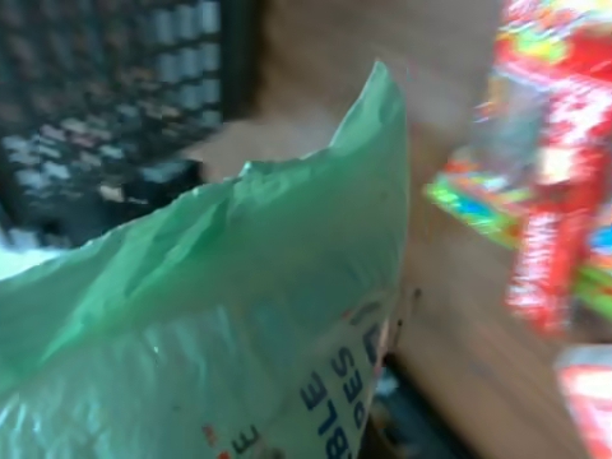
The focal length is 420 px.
[INFO] camera range to the point at (547, 21) (cm): 18.3
[INFO] viewer distance to the point at (423, 258) (cm): 33.9
[INFO] front-most of the point at (165, 24), the point at (551, 199): point at (551, 199)
